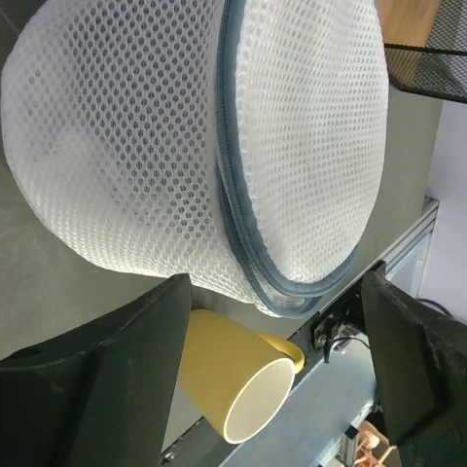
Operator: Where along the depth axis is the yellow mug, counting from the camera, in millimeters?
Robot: approximately 294mm
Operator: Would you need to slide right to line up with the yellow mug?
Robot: no
